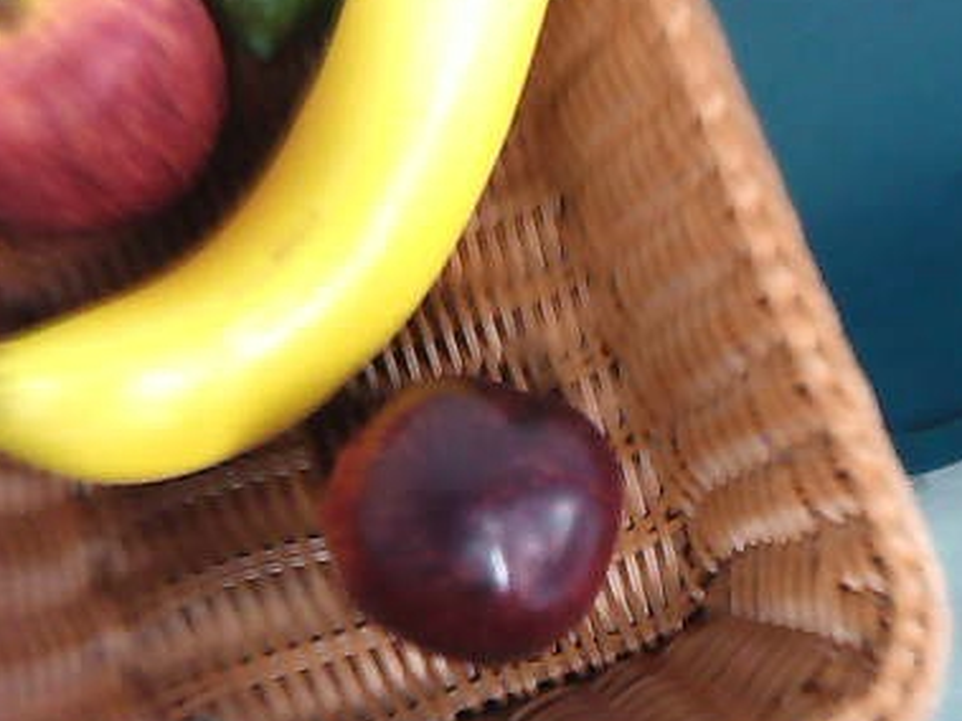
**In a horizontally flipped, selfie-style version of this photo, is the brown wicker basket located at 793,498 on the right or left?
A) right
B) left**
B

**Setting something down next to the red apple but not between the red apple and the banana, which side of the red apple should it go, right or left?
A) right
B) left**
B

**If the wrist turned the camera away from the red apple, would it be turning right or left?
A) right
B) left**
A

**If the wrist camera were aimed at the banana, which way should it pan to aim at the plum, right or left?
A) left
B) right**
B

**If this photo were rotated 90 degrees counterclockwise, would the brown wicker basket located at 793,498 end up nearer the top or bottom?
A) bottom
B) top**
B

**If pixels are streamed from the bottom row upward, does the banana arrive after the red apple?
A) yes
B) no**
B

